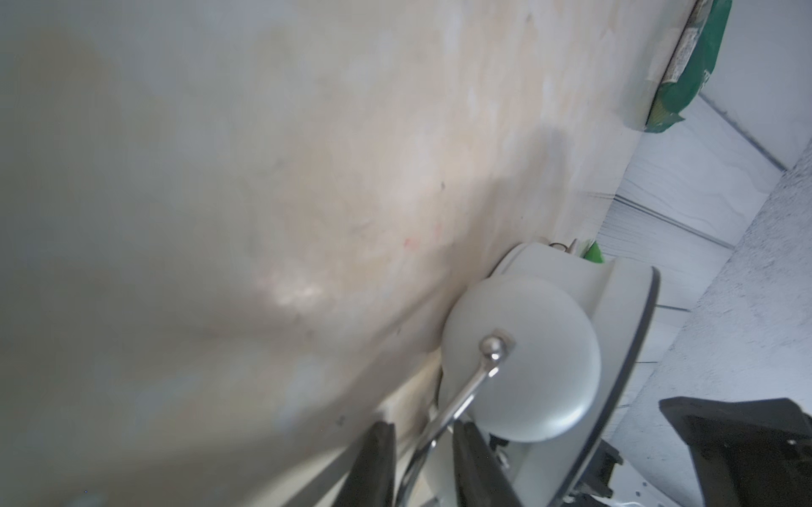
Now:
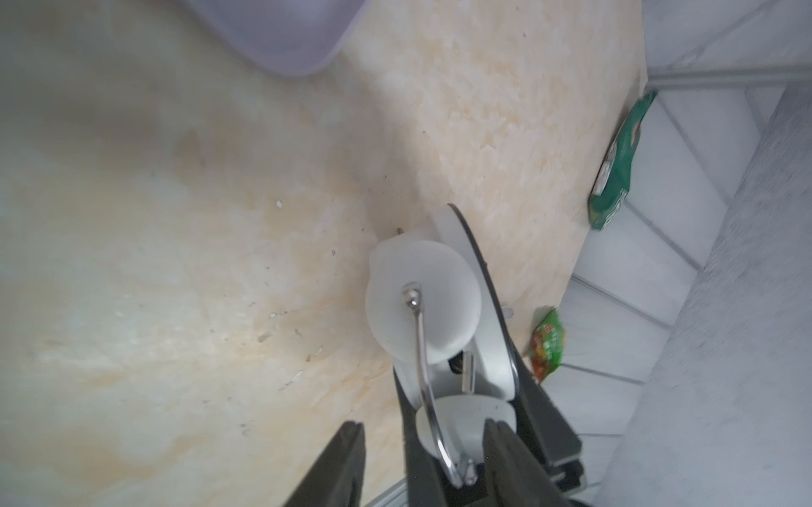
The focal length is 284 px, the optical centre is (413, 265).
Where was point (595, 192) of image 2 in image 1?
[668, 84]
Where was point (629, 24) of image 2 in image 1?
out of view
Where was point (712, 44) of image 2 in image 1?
out of view
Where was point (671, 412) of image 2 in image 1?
[719, 335]
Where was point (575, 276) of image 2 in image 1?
[618, 200]
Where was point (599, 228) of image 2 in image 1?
[657, 135]
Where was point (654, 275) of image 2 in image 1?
[721, 186]
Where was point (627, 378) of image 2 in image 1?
[671, 304]
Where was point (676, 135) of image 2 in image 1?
out of view
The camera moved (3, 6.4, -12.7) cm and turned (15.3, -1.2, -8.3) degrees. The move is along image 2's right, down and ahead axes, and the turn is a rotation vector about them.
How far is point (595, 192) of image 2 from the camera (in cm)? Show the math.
Match in image 1: (668, 84)
Lens distortion: small, but non-square pixels can throw off triangulation
Depth by eye ≈ 55.6 cm
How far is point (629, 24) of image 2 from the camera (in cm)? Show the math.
Match in image 1: out of view, so can't triangulate
Depth by eye ≈ 42.5 cm
